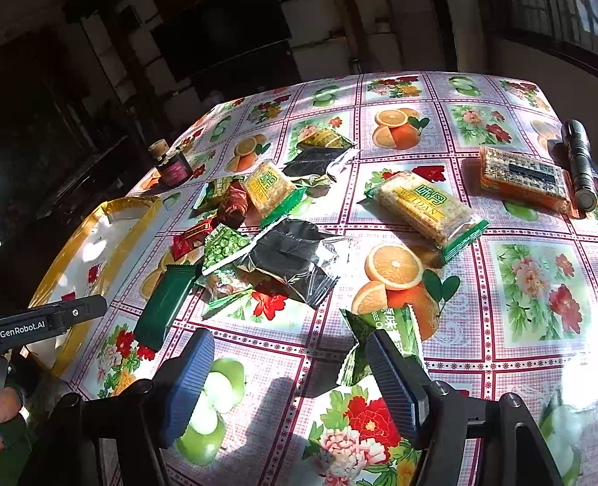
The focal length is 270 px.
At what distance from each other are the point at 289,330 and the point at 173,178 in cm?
38.5

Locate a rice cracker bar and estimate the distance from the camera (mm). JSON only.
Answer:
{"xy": [424, 210], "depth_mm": 212}

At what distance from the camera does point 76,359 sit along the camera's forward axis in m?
0.22

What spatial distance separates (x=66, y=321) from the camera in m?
0.12

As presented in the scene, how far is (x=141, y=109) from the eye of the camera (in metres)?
2.44

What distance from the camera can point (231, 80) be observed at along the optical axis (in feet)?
7.24

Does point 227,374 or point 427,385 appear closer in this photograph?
point 427,385

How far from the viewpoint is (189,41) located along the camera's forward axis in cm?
187.0

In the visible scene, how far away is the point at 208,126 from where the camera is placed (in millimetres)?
595

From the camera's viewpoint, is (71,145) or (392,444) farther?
(71,145)

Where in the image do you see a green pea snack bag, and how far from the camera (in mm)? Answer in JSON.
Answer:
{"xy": [404, 328], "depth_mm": 142}

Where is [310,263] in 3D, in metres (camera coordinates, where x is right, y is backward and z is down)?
(0.008, -0.205, 0.016)

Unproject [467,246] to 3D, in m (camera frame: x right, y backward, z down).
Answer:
(0.142, -0.198, 0.001)

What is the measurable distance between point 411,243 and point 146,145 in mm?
1670

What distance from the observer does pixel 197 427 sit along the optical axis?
151 mm

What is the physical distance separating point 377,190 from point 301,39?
7.562ft

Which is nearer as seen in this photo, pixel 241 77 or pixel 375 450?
pixel 375 450

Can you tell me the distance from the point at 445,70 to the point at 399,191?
6.633ft

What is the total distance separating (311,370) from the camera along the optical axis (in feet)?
0.55
